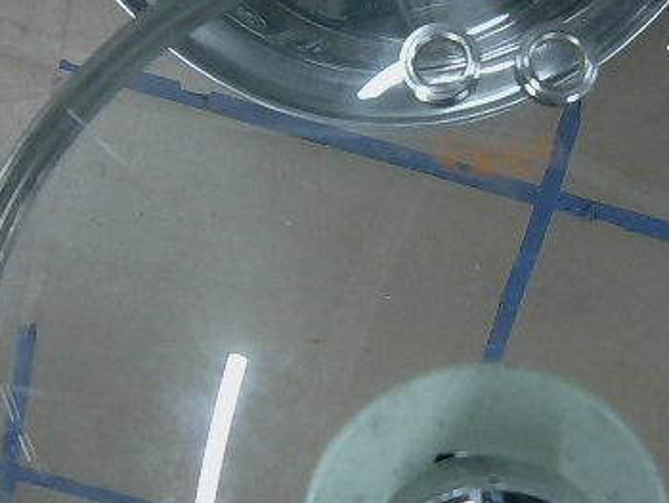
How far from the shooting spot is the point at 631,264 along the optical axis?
44.0 centimetres

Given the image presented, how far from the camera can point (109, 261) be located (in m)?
0.468

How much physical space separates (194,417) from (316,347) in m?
0.075

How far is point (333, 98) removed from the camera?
1.013ft

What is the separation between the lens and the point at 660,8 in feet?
0.919

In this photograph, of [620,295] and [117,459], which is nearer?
[620,295]

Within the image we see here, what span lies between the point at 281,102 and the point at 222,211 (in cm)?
15.6

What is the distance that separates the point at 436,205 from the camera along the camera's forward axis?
446mm

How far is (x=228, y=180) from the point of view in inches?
17.83

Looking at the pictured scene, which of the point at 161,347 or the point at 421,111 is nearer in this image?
the point at 421,111

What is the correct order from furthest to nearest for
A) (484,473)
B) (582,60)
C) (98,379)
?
(98,379) → (582,60) → (484,473)

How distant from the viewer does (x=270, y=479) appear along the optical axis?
1.595 feet

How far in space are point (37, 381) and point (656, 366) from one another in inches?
12.88

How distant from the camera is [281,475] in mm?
485

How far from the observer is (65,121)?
19.1 centimetres

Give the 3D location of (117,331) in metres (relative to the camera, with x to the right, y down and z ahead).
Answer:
(-0.111, 0.042, 0.472)

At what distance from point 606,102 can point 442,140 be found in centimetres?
8.1

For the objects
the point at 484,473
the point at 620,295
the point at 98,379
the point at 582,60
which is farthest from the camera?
the point at 98,379

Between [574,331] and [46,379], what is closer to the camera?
[574,331]

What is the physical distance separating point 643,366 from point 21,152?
1.164 feet

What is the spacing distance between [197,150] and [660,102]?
227 mm

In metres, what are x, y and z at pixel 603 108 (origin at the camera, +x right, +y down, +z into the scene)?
(0.129, -0.069, 0.421)

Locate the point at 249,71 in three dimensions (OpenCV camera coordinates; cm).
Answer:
(-2.9, -6.2, 31.1)
